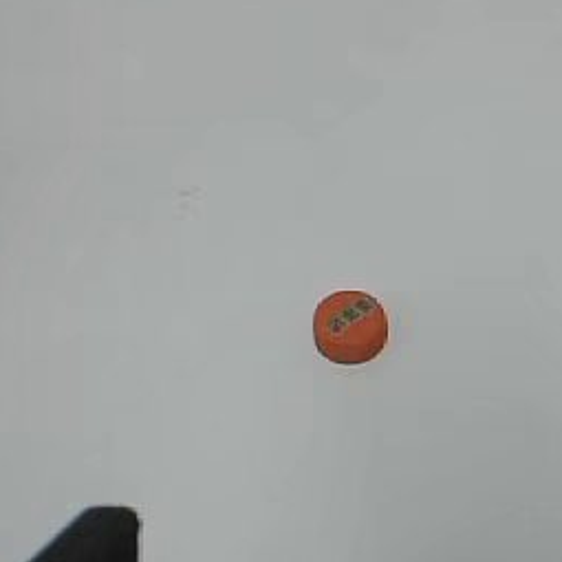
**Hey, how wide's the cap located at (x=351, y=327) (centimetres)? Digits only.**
2.8

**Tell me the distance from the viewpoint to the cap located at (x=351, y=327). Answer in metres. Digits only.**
0.407

